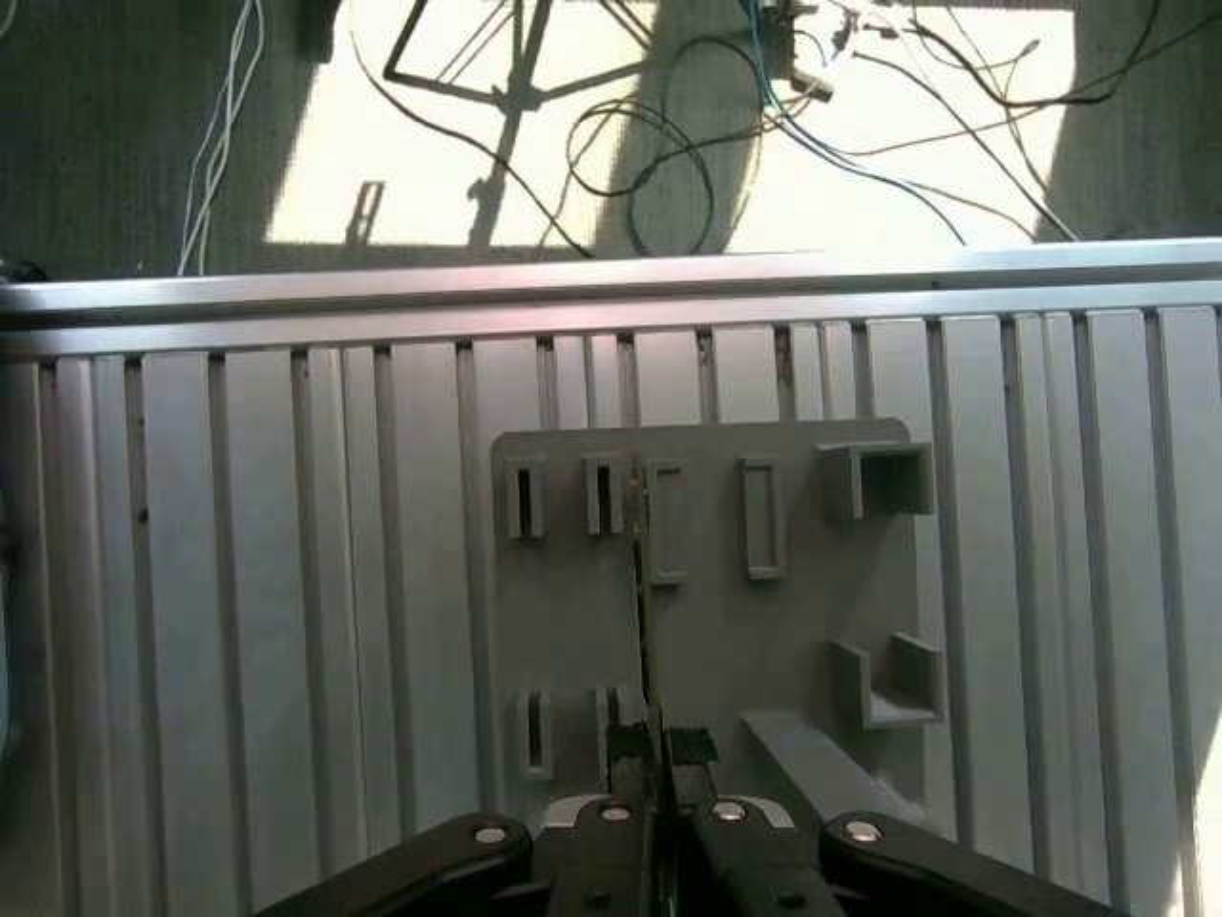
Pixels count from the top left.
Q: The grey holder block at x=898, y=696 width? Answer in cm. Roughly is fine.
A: 5 cm.
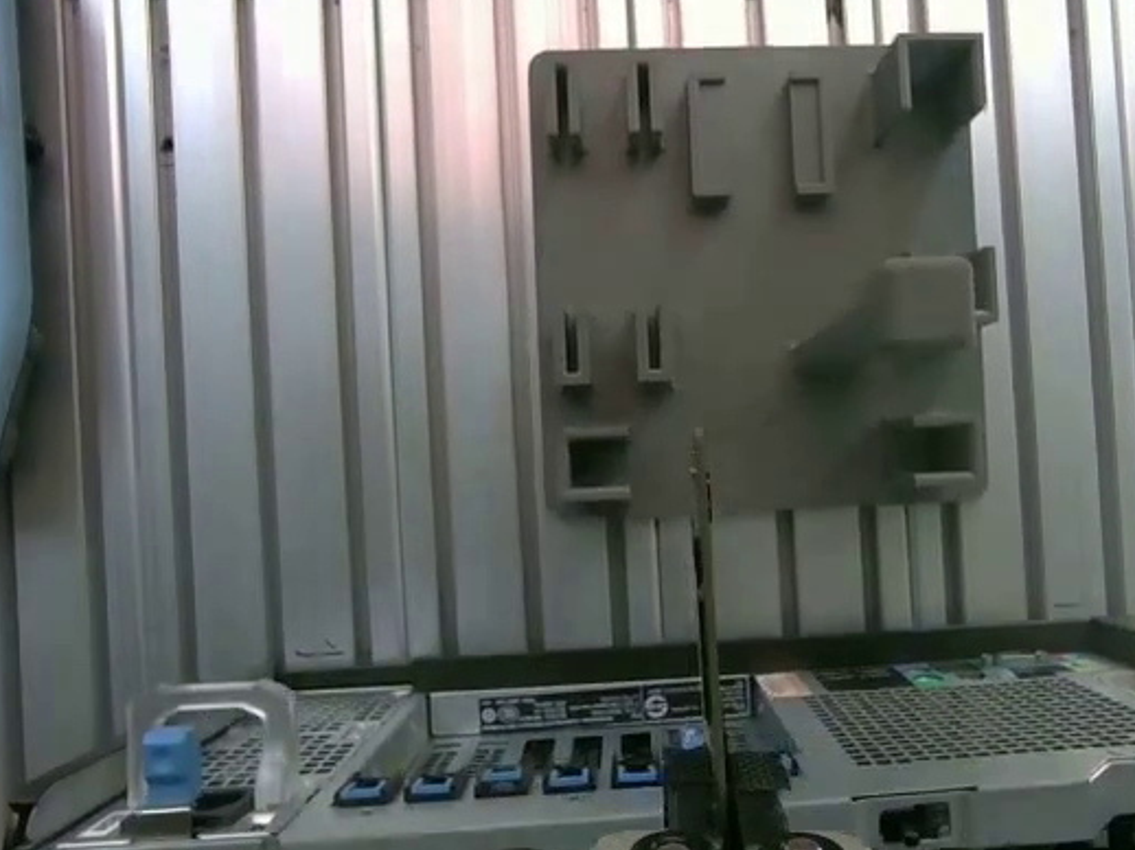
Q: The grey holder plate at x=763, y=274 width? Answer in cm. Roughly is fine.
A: 20 cm.
